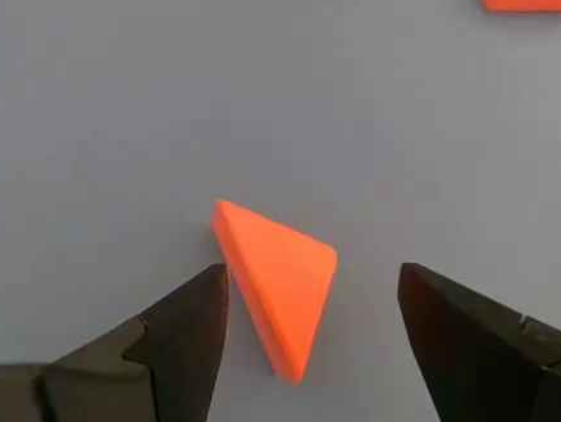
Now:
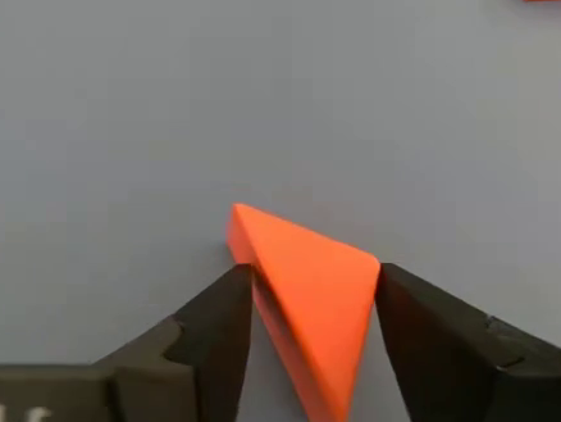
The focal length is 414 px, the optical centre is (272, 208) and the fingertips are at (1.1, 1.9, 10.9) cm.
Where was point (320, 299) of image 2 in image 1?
[290, 284]
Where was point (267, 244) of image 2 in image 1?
[245, 236]
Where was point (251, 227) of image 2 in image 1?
[232, 221]
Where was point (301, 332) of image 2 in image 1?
[273, 310]
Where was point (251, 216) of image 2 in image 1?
[232, 211]
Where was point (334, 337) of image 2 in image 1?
[299, 315]
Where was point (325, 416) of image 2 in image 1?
[288, 372]
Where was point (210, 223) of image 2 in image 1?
[196, 210]
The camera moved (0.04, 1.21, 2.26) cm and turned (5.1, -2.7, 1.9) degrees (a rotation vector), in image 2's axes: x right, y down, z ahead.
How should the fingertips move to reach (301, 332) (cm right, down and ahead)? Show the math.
Same point in image 1: (273, 310)
Lens distortion: small
With the camera's turn undone = (273, 310) rotated by (-5.1, 2.7, -1.9) degrees = (297, 350)
Disparity in y = 350 - 332 = 18 px
Pixels from centre = 350 - 208 = 142 px
Depth = (focal length × move down - pixels from centre × move ahead) / disparity = (414 × 1.21 - 142 × 2.26) / 18 = (500.94 - 320.92) / 18 = 180.02 / 18 = 10.0 cm
Right of the camera = (x - centre x) × depth / focal length = (301 - 272) × 10.0 / 414 = 0.7 cm
Down from the camera = (y - centre y) × depth / focal length = (332 - 208) × 10.0 / 414 = 3.0 cm
Offset = (right, down, depth) - fingertips = (0.7, 3.0, 10.0) - (1.1, 1.9, 10.9) = (-0.4, 1.1, -0.9) cm
Would the fingertips close on that exact spot? yes
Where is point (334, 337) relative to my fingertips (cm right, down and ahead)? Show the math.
Same point in image 1: (299, 315)
Lens distortion: small
With the camera's turn undone = (299, 315) rotated by (-5.1, 2.7, -1.9) degrees = (324, 355)
Disparity in y = 355 - 337 = 18 px
Pixels from centre = 355 - 208 = 147 px
Depth = (focal length × move down - pixels from centre × move ahead) / disparity = (414 × 1.21 - 147 × 2.26) / 18 = (500.94 - 332.22) / 18 = 168.72 / 18 = 9.4 cm
Right of the camera = (x - centre x) × depth / focal length = (334 - 272) × 9.4 / 414 = 1.4 cm
Down from the camera = (y - centre y) × depth / focal length = (337 - 208) × 9.4 / 414 = 2.9 cm
Offset = (right, down, depth) - fingertips = (1.4, 2.9, 9.4) - (1.1, 1.9, 10.9) = (0.3, 1.0, -1.5) cm
Would the fingertips close on that exact spot? yes
